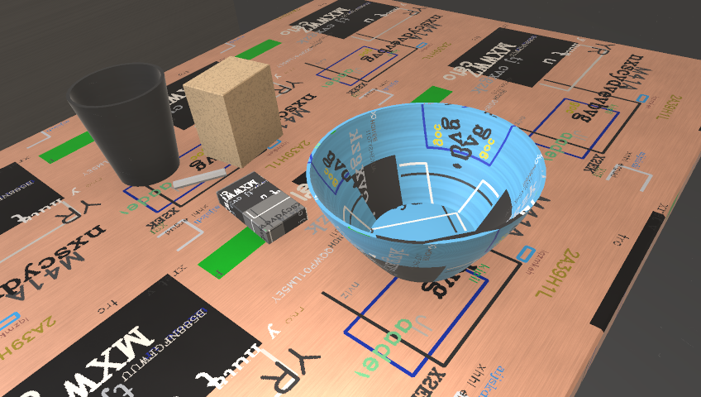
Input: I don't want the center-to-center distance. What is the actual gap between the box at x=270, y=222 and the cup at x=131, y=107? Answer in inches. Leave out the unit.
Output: 2.7
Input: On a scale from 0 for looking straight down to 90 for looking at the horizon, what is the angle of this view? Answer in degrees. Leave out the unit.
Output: 50
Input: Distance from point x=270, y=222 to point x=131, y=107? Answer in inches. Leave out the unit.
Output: 5.7
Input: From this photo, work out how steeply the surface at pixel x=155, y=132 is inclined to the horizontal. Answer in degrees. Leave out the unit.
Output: 82
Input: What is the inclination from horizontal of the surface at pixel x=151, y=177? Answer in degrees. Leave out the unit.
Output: 82
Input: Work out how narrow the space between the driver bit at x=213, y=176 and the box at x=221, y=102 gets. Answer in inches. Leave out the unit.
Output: 0.4
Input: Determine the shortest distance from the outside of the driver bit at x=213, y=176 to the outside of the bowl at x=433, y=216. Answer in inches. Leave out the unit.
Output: 5.2
